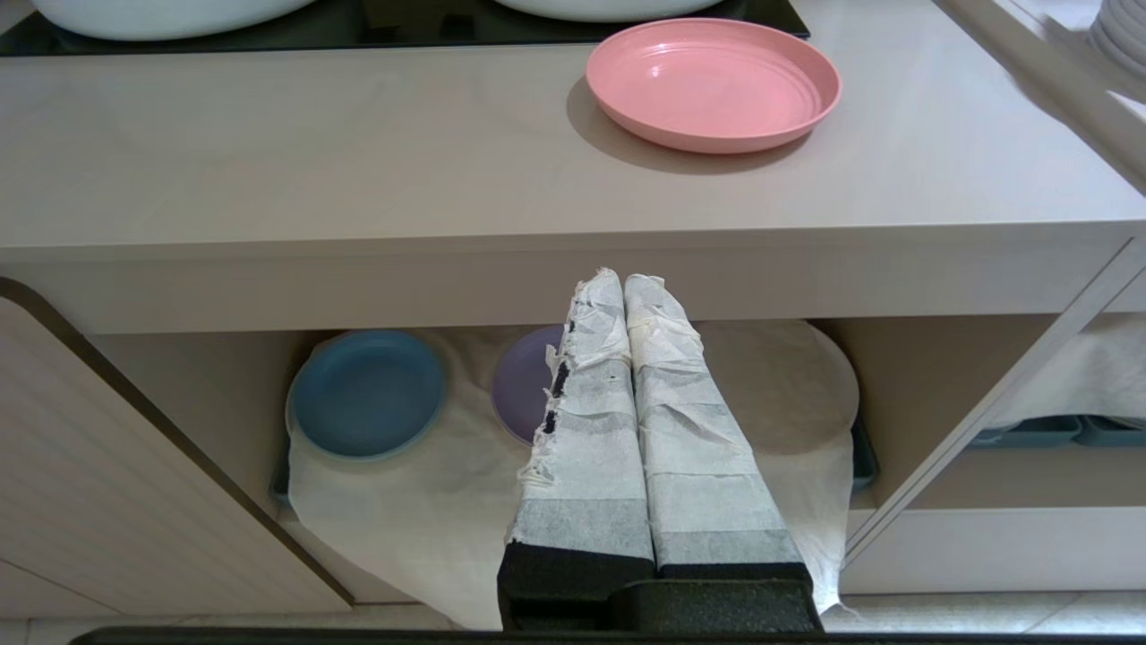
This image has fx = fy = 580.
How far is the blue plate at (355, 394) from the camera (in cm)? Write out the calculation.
Real size ≈ 20.0 cm
Opposite edges: (288, 394), (447, 394)
Apparent size = 447 - 288 = 159 px
Distance from the camera = focal length × real size / apparent size = 580 × 20.0 / 159 = 73.0 cm
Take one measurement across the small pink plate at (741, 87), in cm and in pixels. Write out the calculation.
Real size ≈ 19.2 cm
Opposite edges: (584, 78), (841, 94)
Apparent size = √((841 - 584)² + (94 - 78)²) = 257 px
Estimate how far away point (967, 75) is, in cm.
49.7
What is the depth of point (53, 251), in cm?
37.3
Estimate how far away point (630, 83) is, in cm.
47.6
